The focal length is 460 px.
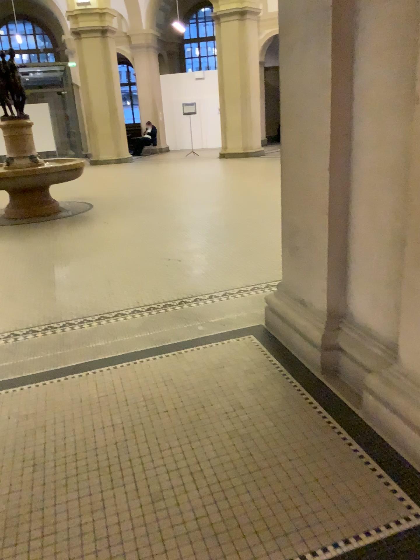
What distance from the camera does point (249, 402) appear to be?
2293mm

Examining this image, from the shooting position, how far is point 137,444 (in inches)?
80.9

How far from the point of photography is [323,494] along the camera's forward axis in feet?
5.63

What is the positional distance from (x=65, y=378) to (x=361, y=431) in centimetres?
161

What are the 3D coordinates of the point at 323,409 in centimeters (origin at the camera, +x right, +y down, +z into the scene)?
(54, 64, 219)

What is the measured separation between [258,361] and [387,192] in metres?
1.20

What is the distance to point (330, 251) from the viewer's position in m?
2.41

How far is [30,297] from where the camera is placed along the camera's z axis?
3.94m

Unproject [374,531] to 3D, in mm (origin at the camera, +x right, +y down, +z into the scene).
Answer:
(552, 862, 1549)

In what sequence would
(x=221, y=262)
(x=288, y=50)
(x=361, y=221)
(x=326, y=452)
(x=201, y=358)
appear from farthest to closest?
(x=221, y=262)
(x=201, y=358)
(x=288, y=50)
(x=361, y=221)
(x=326, y=452)

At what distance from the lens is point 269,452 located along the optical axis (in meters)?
1.94

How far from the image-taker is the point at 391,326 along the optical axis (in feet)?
6.86

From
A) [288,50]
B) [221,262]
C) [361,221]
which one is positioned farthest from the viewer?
[221,262]

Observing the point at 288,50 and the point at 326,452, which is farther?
the point at 288,50

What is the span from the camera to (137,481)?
6.05 ft

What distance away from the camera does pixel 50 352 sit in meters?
2.95

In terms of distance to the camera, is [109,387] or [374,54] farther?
[109,387]

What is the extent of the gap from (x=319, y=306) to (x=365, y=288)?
0.35m

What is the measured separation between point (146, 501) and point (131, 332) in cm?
153

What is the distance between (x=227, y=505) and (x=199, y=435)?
418 mm

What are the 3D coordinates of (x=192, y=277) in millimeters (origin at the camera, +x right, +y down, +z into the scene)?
(-148, 35, 4133)

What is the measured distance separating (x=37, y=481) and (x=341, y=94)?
7.02 feet

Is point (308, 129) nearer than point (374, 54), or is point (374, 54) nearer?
point (374, 54)
